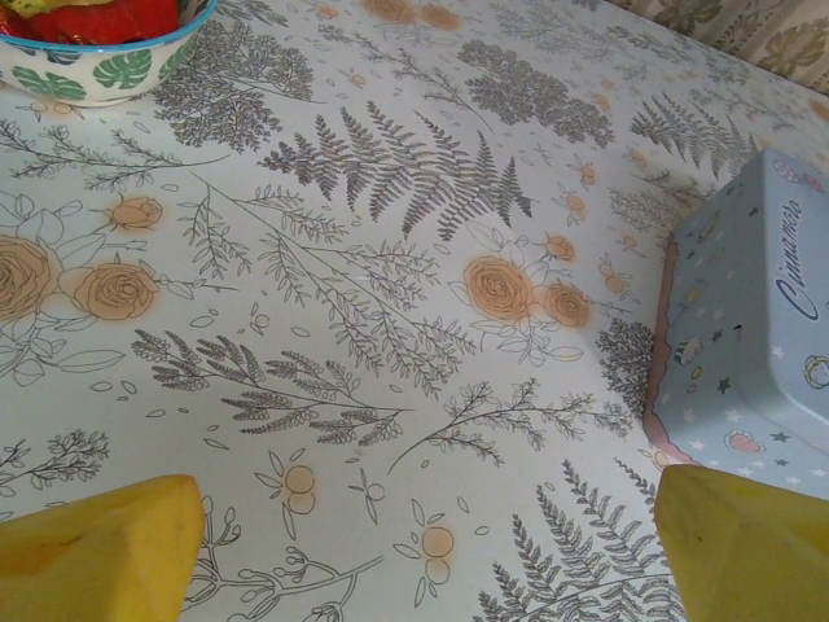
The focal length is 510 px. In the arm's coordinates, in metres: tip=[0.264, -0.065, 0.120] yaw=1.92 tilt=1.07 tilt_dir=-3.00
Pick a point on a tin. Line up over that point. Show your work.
Tin: at (764, 336)
Where the gripper would land: (325, 564)
Gap right in the image ≈ 0.157 m
Gap up in the image ≈ 0.080 m
Image right, in the arm's axes = (cos(yaw), sin(yaw)) = (cos(1.92), sin(1.92)) = (-0.342, 0.940)
Image up, in the arm's axes = (-sin(yaw), cos(yaw)) = (-0.940, -0.342)
Move = gap right * image right + gap up * image up = 0.157 * (-0.342, 0.940) + 0.080 * (-0.940, -0.342) = (-0.129, 0.120) m
New position = tip + move = (0.264, -0.065) + (-0.129, 0.120) = (0.135, 0.055) m
Distance to move = sqrt((-0.129)^2 + 0.120^2) = 0.176 m
Lined up to begin with (within 0.02 m)? 0.176 >= 0.02, so no
